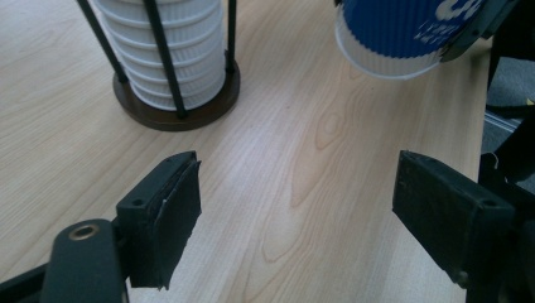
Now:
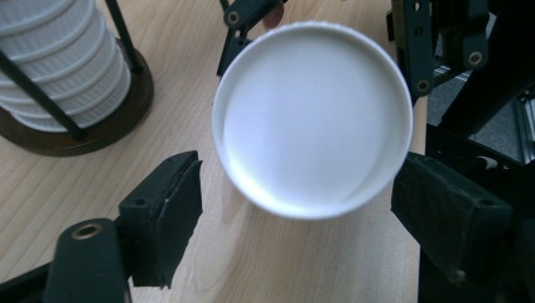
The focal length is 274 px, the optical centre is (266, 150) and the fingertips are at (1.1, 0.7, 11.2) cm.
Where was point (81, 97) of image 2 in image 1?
[193, 84]
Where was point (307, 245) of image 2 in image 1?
[363, 240]
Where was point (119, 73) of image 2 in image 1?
[221, 70]
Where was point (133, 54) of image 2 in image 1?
[231, 56]
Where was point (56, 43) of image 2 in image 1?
[195, 38]
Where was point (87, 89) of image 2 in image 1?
[200, 77]
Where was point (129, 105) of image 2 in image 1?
[222, 97]
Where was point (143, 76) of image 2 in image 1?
[234, 75]
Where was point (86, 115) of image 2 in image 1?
[191, 99]
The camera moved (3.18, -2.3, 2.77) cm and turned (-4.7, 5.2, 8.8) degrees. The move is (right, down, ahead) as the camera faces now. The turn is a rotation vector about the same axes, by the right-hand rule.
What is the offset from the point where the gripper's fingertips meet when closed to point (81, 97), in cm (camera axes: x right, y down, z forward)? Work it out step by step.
Same point in image 1: (193, 84)
Lens distortion: small
Corrected for the turn = (193, 84) rotated by (4.7, -5.2, -8.8) degrees = (152, 72)
Disparity in x = 152 − 81 = 71 px
Pixels from centre = 152 − 266 = -114 px
Depth = (focal length × move right − pixels from centre × move ahead) ÷ disparity = (274 × 3.18 − (-114) × 2.77) ÷ 71 = (871.32 − (-315.78)) ÷ 71 = 1187.1 ÷ 71 = 16.7 cm
Right of the camera ≈ -11.4 cm
Down from the camera ≈ -3.3 cm
From the fingertips = (right, down, depth) − fingertips = (-11.4, -3.3, 16.7) − (1.1, 0.7, 11.2) = (-12.5, -4.0, 5.5) cm
Between the fingers? no
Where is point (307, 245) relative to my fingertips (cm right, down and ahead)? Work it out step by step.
Same point in image 1: (363, 240)
Lens distortion: small
Corrected for the turn = (363, 240) rotated by (4.7, -5.2, -8.8) degrees = (344, 200)
Disparity in y = 200 − 245 = -45 px
Pixels from centre = 200 − 150 = 50 px
Depth = (focal length × move down − pixels from centre × move ahead) ÷ disparity = (274 × (-2.3) − 50 × 2.77) ÷ (-45) = (-630.2 − 138.5) ÷ (-45) = -768.7 ÷ (-45) = 17.1 cm
Right of the camera = (x − centre x) × depth ÷ focal length = (307 − 266) × 17.1 ÷ 274 = 2.6 cm
Down from the camera = (y − centre y) × depth ÷ focal length = (245 − 150) × 17.1 ÷ 274 = 5.9 cm
From the fingertips = (right, down, depth) − fingertips = (2.6, 5.9, 17.1) − (1.1, 0.7, 11.2) = (1.5, 5.2, 5.9) cm
Between the fingers? no
